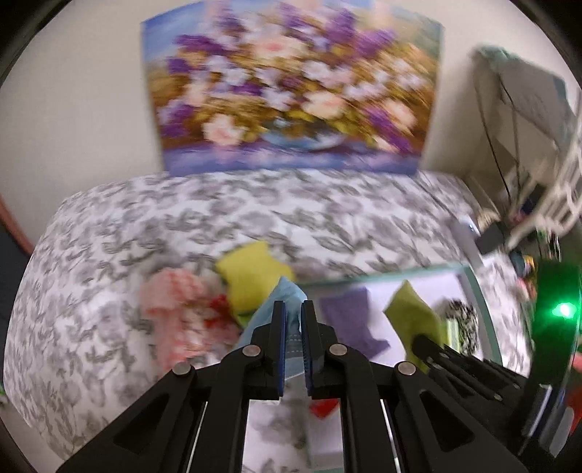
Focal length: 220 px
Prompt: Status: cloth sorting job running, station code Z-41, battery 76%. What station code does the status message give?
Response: Z-41

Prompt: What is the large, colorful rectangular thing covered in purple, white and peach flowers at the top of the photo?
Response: A floral picture

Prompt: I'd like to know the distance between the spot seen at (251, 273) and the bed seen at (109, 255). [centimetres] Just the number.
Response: 31.5

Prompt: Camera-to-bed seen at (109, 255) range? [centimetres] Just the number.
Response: 33.0

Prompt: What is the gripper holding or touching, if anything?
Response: The gripper seems to be holding a light blue cloth.

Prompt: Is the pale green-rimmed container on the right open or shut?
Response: Open

